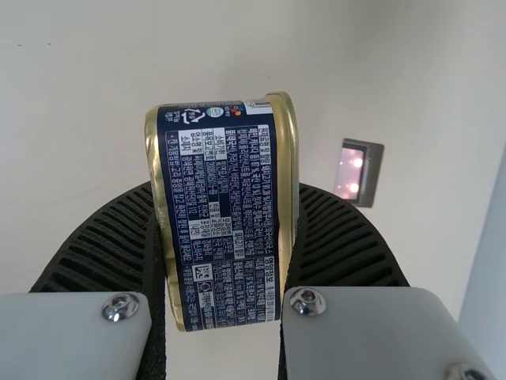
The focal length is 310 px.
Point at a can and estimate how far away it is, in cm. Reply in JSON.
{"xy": [224, 157], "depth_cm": 9.4}
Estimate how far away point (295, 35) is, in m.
0.24
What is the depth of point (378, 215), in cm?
31.4
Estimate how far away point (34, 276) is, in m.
0.20
